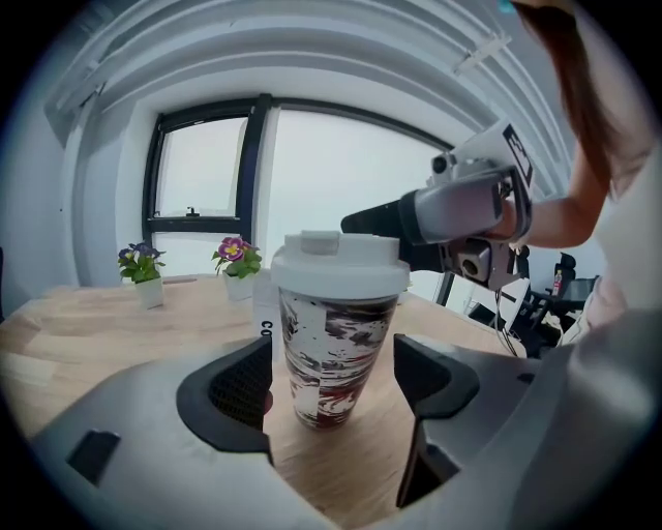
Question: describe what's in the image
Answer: A wrist or hand-held gripper camera view of a lidded cup between the jaws over a wooden table, with small potted flowers, a window, another gripper device and part of a person behind it.

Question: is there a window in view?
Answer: Yes, there's a dark-framed window in the background.

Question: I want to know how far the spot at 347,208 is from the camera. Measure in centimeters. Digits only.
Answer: 103.0

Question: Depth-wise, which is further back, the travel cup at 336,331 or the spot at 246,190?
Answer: spot at 246,190

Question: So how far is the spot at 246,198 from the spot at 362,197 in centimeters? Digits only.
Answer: 75.0

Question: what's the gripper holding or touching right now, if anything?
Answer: Nothing clearly gripped; a patterned cup with a white lid sits between the open jaws

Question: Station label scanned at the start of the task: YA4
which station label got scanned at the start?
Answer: YA4

